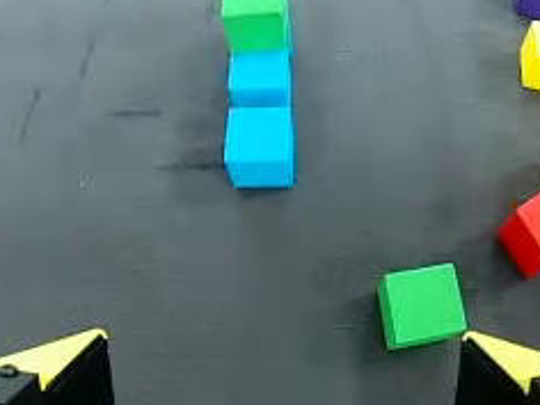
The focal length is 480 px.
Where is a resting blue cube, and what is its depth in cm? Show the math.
Position in the image: (257, 131)
Endpoints: (259, 108), (259, 186)
Size in the image = 186 − 108 = 78 px
True size ≈ 3.8 cm
Depth = focal length × true size ÷ size in the image = 480 × 3.8 ÷ 78 = 23.4 cm
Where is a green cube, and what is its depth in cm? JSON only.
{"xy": [422, 300], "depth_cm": 18.6}
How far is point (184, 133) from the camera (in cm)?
26.8
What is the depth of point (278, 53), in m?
0.251
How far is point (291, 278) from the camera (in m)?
0.225
